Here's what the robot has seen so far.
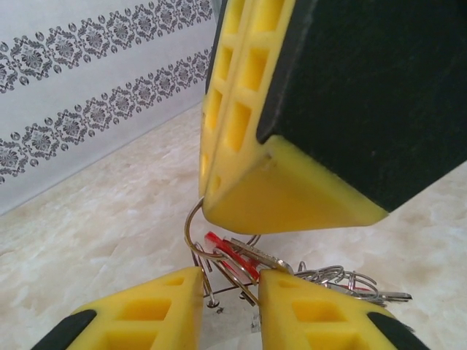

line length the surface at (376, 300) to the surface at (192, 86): 64.8 centimetres
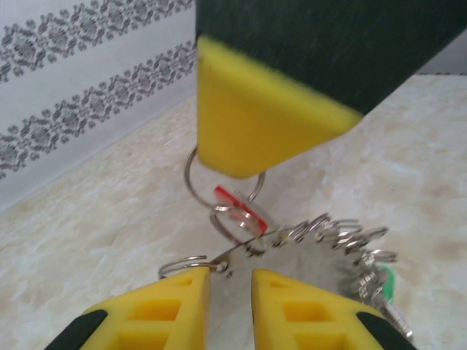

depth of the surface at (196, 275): 8.3 centimetres
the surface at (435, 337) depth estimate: 18.0 centimetres
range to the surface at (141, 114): 64.6 centimetres
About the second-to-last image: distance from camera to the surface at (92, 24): 54.3 centimetres
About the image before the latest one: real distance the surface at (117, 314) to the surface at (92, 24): 62.4 centimetres
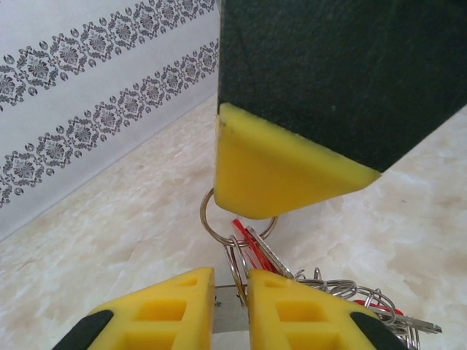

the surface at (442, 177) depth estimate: 29.7 centimetres
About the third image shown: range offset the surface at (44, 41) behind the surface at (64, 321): 18.8 centimetres
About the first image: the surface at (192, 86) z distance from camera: 74.5 centimetres
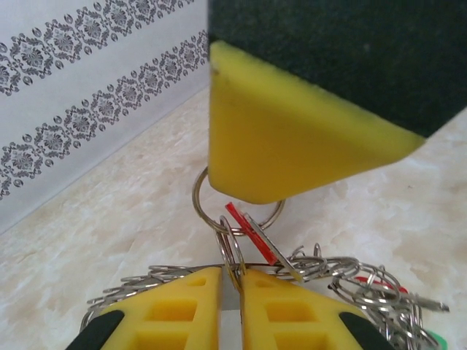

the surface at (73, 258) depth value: 36.3 centimetres
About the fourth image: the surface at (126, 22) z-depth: 56.9 centimetres
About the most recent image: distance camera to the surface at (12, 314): 32.3 centimetres
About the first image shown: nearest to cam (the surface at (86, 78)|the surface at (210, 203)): the surface at (210, 203)
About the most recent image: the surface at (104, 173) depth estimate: 51.6 centimetres
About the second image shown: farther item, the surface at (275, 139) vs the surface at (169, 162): the surface at (169, 162)
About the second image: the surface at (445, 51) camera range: 48.4 centimetres
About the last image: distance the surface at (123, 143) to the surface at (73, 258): 29.5 centimetres
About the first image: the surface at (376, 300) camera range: 24.0 centimetres
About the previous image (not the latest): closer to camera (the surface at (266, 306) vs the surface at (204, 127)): the surface at (266, 306)
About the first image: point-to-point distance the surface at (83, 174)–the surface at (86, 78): 19.1 centimetres
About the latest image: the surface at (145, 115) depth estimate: 64.0 centimetres
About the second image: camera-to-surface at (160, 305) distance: 7.3 centimetres
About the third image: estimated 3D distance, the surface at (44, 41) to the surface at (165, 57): 24.0 centimetres
